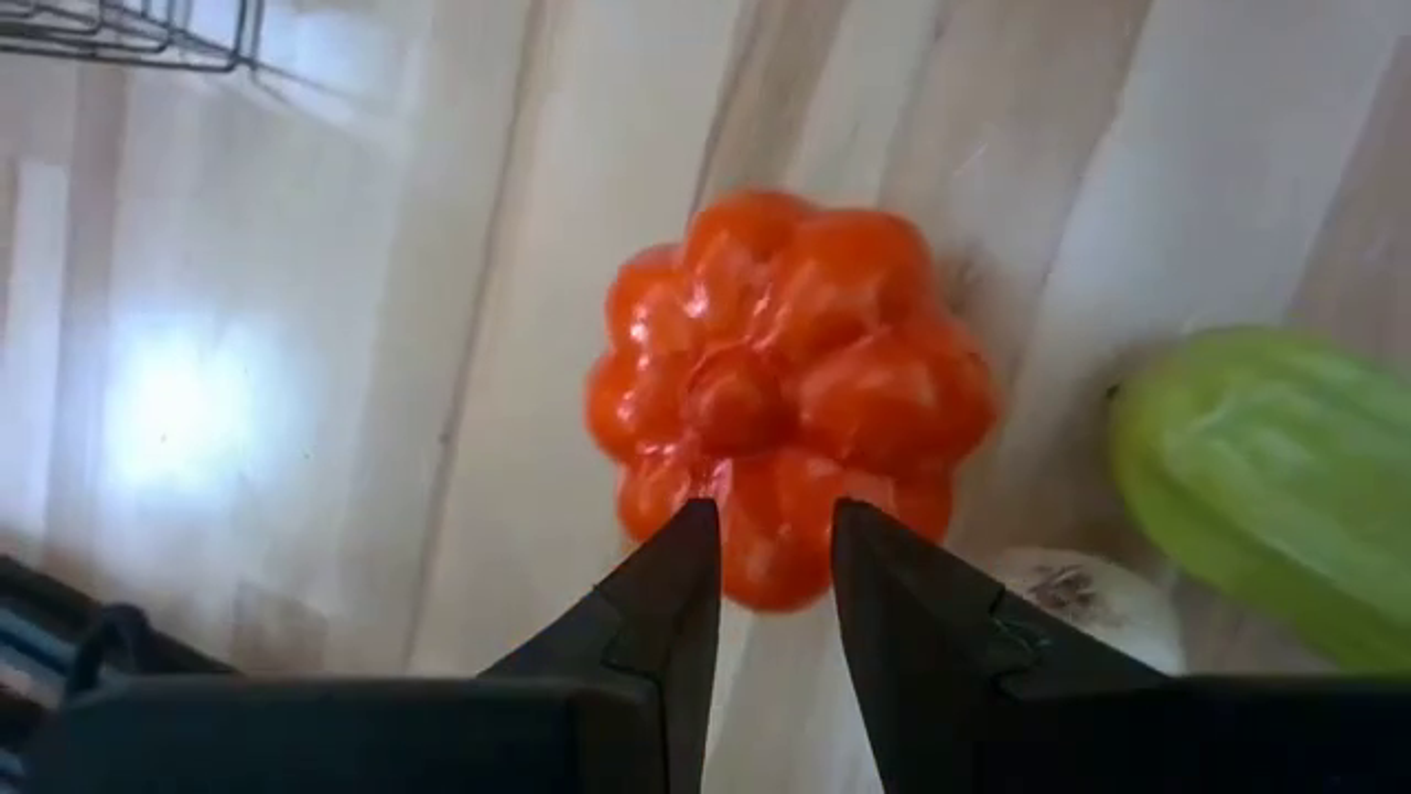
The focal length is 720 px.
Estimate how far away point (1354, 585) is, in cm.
11.0
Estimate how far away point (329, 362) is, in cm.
21.7
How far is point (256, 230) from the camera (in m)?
0.22
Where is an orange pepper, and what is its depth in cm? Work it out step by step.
Pixel: (790, 393)
Edges: (623, 468), (943, 316)
Size in the image = sqrt((943 - 623)**2 + (468 - 316)**2) = 354 px
True size ~ 6.5 cm
Distance from the camera = focal length * true size / size in the image = 720 * 6.5 / 354 = 13.2 cm
